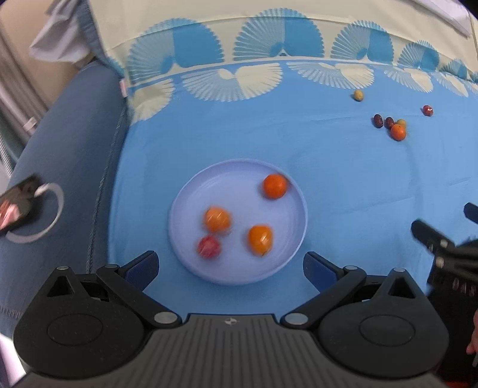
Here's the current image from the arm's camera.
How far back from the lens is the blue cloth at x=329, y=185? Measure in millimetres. Roughly 354mm.
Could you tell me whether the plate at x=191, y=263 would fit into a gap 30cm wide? Yes.
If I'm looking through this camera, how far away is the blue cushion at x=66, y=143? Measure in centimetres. I'd estimate 30.7cm.
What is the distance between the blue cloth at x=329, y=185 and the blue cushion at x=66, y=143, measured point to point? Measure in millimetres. Around 472mm, point to point.
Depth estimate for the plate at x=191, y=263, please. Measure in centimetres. Roughly 29.8cm from the viewpoint.
